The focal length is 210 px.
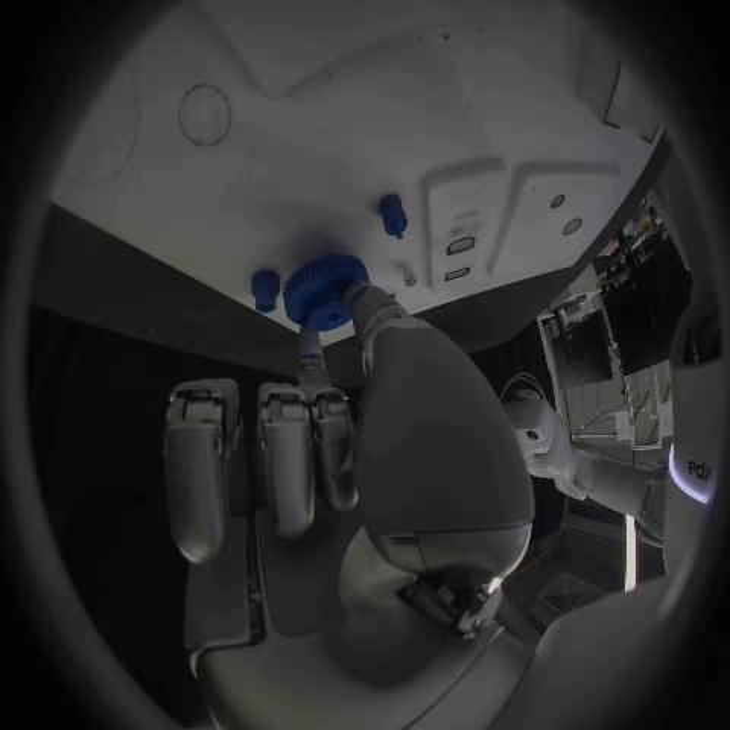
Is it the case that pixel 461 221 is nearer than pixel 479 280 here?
Yes

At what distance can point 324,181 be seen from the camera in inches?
3.46

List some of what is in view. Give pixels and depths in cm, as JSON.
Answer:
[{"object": "blue toothed gear", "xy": [321, 288], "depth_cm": 13.5}]

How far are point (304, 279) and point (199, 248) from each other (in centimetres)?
7.3

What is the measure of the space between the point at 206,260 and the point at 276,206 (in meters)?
0.061

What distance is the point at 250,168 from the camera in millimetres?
70

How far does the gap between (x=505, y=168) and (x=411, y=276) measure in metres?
0.096

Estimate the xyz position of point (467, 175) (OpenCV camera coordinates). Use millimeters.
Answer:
(60, -84, 86)

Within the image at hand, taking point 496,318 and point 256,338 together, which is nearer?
point 256,338

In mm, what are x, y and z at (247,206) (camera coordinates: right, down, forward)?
(-60, -68, 86)

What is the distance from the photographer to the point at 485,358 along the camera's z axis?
4.065 feet

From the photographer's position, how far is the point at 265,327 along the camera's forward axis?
8.53 inches

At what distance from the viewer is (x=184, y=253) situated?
0.311 ft

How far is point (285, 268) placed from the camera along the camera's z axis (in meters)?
0.139

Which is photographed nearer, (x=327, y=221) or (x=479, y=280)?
(x=327, y=221)

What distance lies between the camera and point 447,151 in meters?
0.078

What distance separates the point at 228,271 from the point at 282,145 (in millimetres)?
87

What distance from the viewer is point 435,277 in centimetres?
17.4
